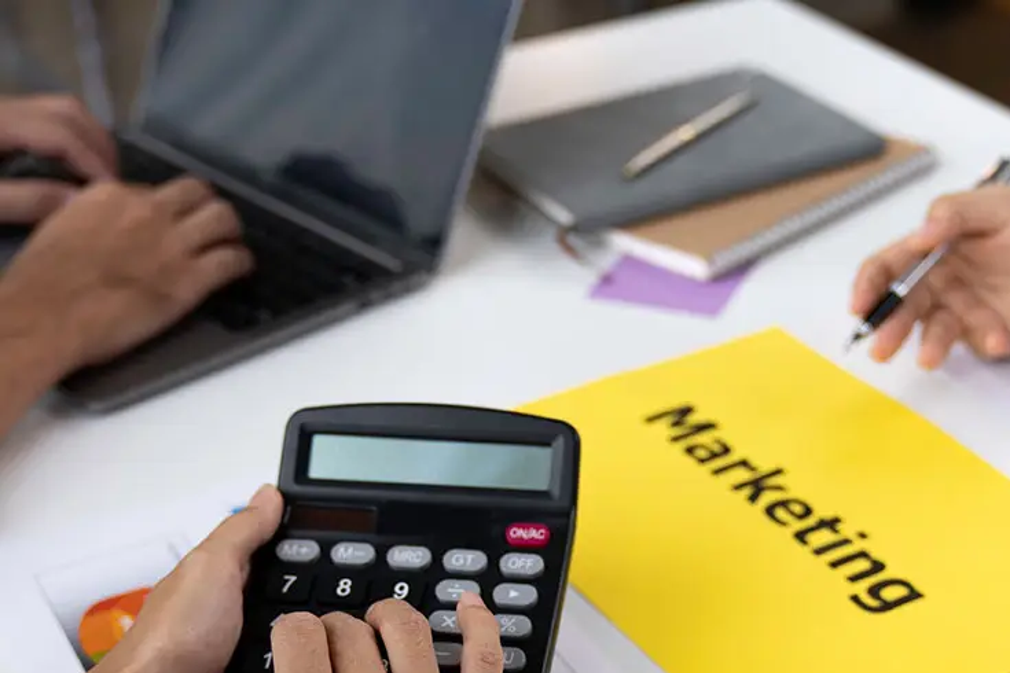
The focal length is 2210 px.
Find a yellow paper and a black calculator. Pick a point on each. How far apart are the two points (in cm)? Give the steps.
Yellow paper: at (785, 578), depth ≈ 95.2 cm
Black calculator: at (415, 541), depth ≈ 90.0 cm
Difference in the image plane ≈ 15.4 cm
Depth difference = 95.2 - 90.0 = 5.2 cm
Total distance = √(difference in the image plane² + depth difference²) = √(15.4² + 5.2²) = 16.3 cm
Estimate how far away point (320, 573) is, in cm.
88.6
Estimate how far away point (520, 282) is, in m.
1.18
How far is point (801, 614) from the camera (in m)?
0.93
